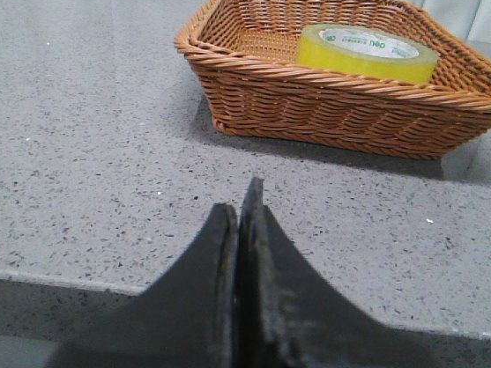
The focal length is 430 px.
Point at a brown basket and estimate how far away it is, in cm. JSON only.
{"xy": [237, 42], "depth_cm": 48.7}
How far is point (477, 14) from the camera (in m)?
0.74
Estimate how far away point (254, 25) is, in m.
0.56
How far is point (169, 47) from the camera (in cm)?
49.4
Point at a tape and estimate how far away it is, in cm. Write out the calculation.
Pixel: (372, 59)
Edges: (300, 41), (435, 62)
Apparent size = sqrt((435 - 300)**2 + (62 - 41)**2) = 137 px
True size ~ 10.4 cm
Distance = focal length * true size / apparent size = 430 * 10.4 / 137 = 32.6 cm
